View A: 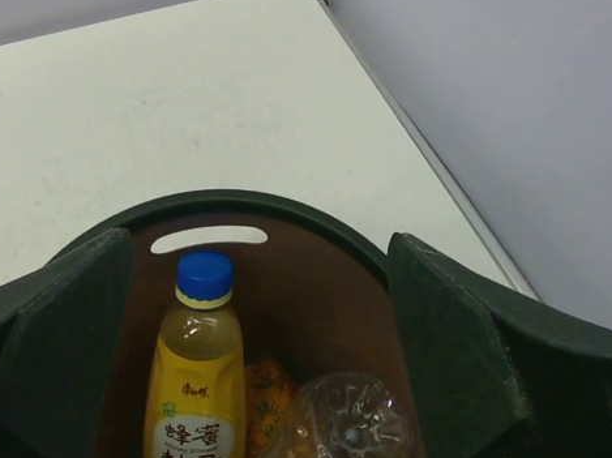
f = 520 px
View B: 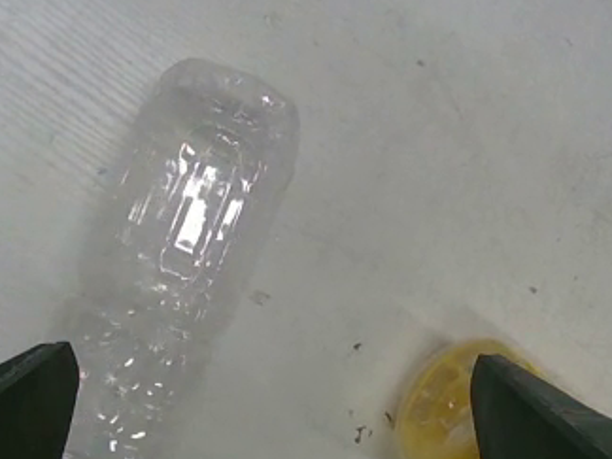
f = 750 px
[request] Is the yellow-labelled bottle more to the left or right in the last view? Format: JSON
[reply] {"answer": "right"}
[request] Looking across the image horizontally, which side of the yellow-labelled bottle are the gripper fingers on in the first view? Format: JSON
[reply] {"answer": "right"}
